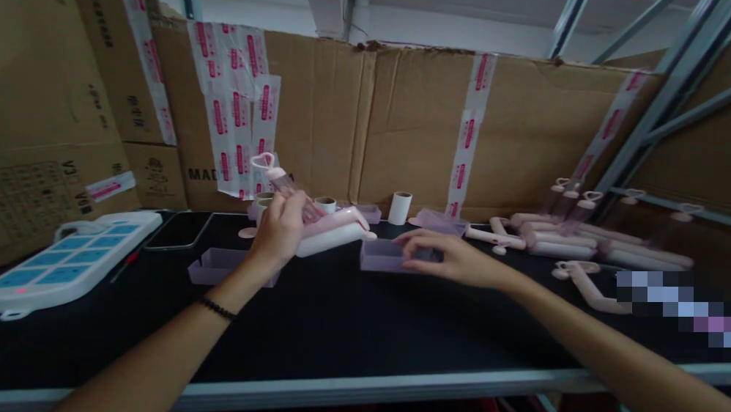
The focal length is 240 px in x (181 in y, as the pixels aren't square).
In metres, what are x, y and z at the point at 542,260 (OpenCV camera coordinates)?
(0.373, 0.150, 0.535)

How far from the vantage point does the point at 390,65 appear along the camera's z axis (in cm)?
42.9

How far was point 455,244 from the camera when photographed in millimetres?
326

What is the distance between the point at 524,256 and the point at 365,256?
38.5 centimetres

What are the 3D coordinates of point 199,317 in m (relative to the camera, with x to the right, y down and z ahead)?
(-0.147, 0.130, 0.223)

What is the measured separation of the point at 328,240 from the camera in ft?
1.057

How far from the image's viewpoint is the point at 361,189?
1.911 ft

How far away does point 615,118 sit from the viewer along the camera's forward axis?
0.547m

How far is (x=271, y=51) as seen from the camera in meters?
0.388

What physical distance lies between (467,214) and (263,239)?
0.549 meters

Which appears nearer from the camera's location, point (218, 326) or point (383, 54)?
point (218, 326)

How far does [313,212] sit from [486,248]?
1.428ft

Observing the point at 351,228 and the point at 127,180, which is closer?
the point at 351,228

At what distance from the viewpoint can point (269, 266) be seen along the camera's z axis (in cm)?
25.7

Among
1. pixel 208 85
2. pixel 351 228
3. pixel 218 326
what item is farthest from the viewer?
pixel 208 85

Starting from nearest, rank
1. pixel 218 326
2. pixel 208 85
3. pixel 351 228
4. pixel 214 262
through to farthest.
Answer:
pixel 218 326, pixel 351 228, pixel 214 262, pixel 208 85

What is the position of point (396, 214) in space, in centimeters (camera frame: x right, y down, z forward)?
(7.7, 2.4, 59.7)

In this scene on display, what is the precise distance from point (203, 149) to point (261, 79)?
9.02 inches

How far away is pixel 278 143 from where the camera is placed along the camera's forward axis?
1.609ft

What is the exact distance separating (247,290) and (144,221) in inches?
14.53

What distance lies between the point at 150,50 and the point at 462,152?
25.76 inches

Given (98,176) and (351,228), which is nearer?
(351,228)

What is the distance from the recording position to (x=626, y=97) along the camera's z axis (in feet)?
1.687
